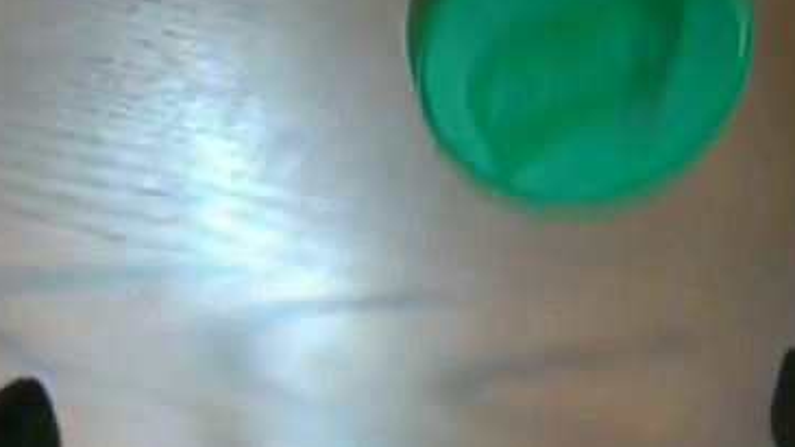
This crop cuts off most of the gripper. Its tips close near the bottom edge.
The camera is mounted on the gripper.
Prompt: Before grasping the green lid at (582, 5), should you move the gripper right?
Response: yes

Prompt: How much do I need to move up or down, in my own frame, to center the gripper on the green lid at (582, 5)?
Response: Should be 4.4 cm up.

Prompt: How far should the end effector advance along its axis to be level with the green lid at (582, 5)?
Response: 6.0 cm or so.

